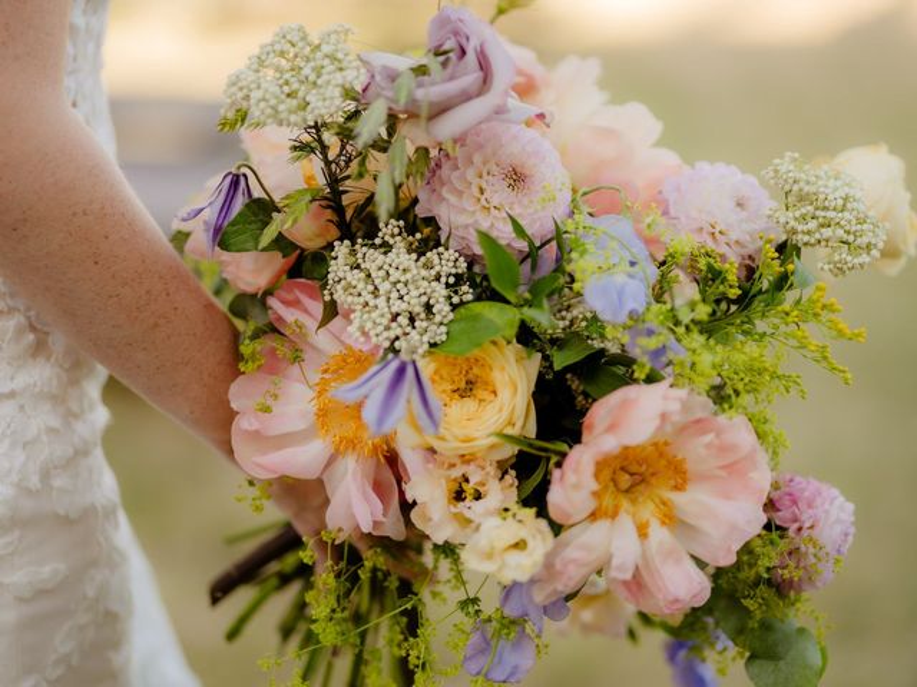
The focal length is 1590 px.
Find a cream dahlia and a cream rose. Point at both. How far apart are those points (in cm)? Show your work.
Cream dahlia: at (496, 188), depth ≈ 74.5 cm
Cream rose: at (479, 401), depth ≈ 74.0 cm
Offset across the image ≈ 10.0 cm
Depth offset = 74.5 - 74.0 = 0.5 cm
Total distance = √(offset across the image² + depth offset²) = √(10.0² + 0.5²) = 10.0 cm
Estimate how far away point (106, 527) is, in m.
0.90
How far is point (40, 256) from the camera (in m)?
0.75
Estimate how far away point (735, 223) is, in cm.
81.3
